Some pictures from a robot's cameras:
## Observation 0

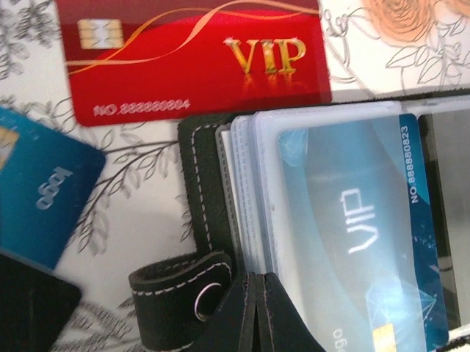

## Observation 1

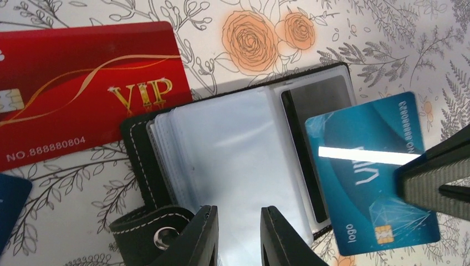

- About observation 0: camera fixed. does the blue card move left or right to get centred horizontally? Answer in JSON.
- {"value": "right"}
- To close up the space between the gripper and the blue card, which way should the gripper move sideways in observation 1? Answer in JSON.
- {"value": "right"}
